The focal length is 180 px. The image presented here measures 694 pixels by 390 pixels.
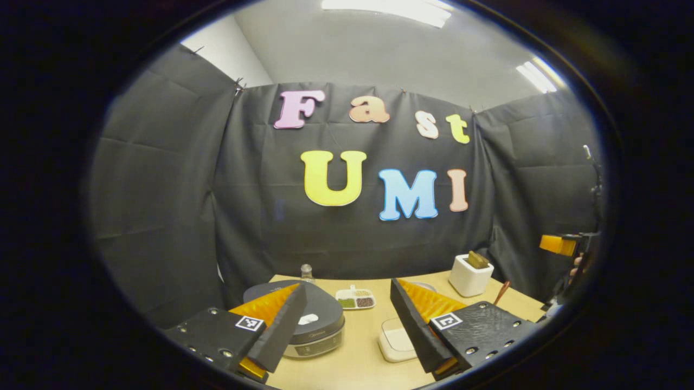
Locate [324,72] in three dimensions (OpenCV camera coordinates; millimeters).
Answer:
(-415, -2580, 2258)

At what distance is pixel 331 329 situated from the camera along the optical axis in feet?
0.97

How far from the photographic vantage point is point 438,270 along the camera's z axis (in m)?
0.97

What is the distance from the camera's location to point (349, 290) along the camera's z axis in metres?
0.73

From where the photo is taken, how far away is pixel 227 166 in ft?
2.65

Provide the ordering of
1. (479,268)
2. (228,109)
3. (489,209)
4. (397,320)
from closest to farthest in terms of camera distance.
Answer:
(397,320), (479,268), (228,109), (489,209)

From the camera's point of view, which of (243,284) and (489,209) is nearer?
(243,284)

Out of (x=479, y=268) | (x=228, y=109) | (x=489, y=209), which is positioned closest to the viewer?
(x=479, y=268)

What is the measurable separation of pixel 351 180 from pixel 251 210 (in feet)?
1.89

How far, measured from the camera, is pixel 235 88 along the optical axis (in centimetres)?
79.5

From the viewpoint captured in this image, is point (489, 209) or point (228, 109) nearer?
point (228, 109)

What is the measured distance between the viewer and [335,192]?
0.91m

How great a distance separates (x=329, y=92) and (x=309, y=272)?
3.743 ft

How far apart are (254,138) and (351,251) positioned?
0.93 metres

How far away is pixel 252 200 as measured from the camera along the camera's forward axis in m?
0.83

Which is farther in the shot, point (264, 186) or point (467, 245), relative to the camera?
point (467, 245)

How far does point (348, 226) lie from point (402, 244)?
341 millimetres

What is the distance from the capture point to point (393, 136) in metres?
0.94

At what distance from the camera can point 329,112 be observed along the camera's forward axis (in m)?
0.91

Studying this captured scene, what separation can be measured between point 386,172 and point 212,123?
110.8 cm

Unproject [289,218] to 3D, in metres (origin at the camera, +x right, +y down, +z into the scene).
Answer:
(-0.311, 0.112, 0.879)

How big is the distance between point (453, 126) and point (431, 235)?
89.4 cm

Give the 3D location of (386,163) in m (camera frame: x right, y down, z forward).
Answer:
(0.216, -0.228, 0.936)
